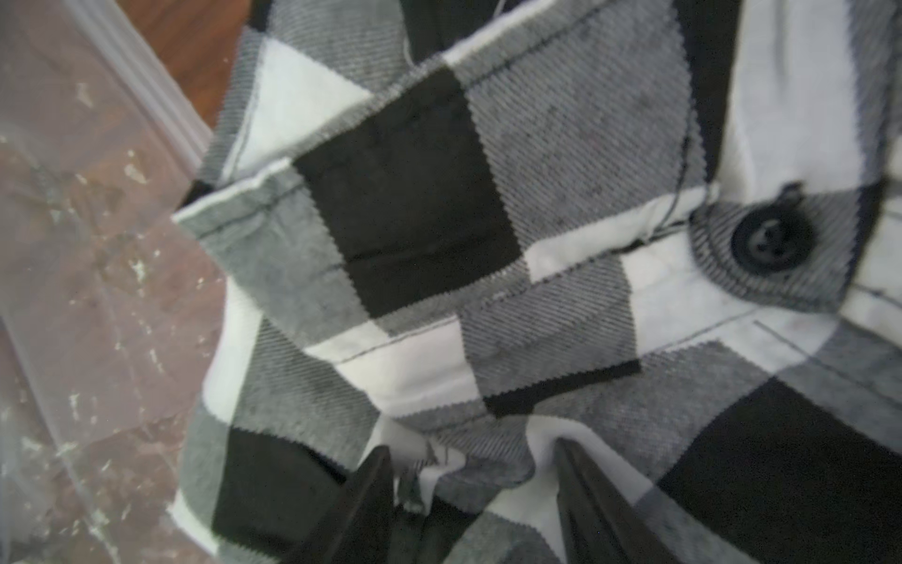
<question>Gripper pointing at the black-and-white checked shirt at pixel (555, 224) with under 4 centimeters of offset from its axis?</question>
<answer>no</answer>
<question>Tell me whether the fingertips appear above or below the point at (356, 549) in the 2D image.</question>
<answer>above</answer>
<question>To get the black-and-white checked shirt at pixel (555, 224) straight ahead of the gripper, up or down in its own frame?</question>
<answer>up</answer>
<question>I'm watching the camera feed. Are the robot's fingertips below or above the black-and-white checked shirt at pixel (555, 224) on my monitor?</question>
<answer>below</answer>
